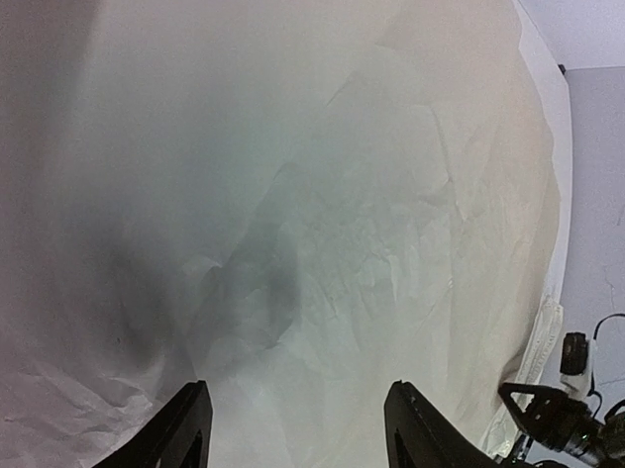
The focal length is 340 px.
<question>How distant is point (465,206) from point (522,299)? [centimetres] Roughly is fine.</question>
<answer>21 cm</answer>
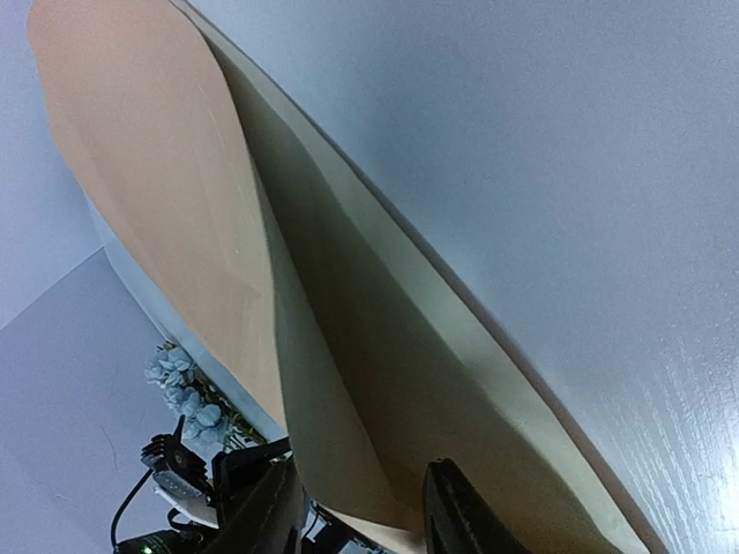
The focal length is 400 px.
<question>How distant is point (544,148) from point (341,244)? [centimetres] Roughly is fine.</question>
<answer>6 cm</answer>
